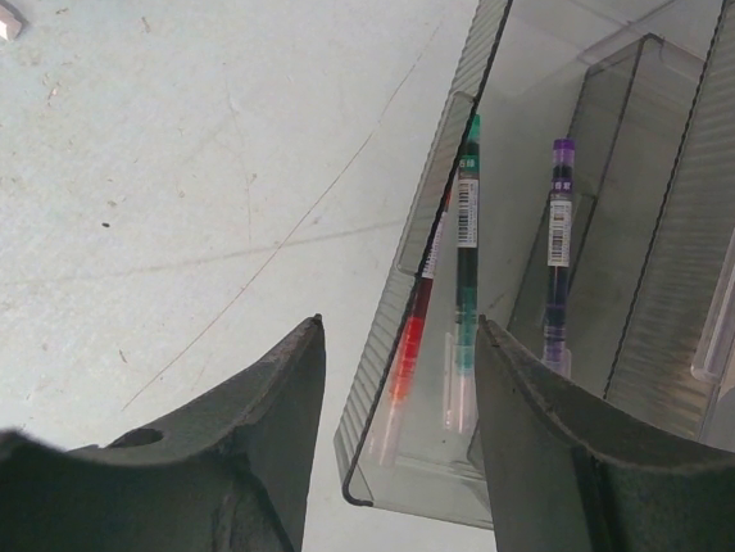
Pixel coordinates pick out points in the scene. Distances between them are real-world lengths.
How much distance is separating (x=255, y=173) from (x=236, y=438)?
231 mm

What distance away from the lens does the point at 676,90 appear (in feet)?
0.742

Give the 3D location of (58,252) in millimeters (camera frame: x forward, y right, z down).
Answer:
(277, -150, -12)

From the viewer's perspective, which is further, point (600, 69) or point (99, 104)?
point (600, 69)

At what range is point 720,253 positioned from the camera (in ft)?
0.573

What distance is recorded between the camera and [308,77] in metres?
0.291

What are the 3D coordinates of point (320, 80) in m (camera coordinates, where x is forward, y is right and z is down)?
(0.292, -0.025, -0.103)

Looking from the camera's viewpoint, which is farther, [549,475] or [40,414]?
[40,414]

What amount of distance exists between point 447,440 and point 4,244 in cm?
24.8

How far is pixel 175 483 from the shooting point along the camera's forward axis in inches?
2.08

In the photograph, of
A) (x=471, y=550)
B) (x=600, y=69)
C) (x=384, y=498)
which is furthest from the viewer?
(x=471, y=550)

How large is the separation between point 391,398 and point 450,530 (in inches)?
5.16

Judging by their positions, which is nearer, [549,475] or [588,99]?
[549,475]

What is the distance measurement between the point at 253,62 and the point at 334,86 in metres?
0.043

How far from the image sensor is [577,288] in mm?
260

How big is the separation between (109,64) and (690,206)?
269 millimetres

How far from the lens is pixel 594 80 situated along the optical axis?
29.9cm

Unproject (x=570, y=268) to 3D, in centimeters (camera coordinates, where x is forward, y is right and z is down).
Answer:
(26.4, 9.9, -0.3)

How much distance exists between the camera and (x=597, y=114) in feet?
0.935

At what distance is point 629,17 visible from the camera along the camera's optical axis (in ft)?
0.862

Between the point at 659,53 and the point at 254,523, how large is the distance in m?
0.264

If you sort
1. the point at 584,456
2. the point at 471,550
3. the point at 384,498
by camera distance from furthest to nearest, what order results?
1. the point at 471,550
2. the point at 384,498
3. the point at 584,456

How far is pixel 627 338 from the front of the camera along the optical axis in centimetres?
20.9
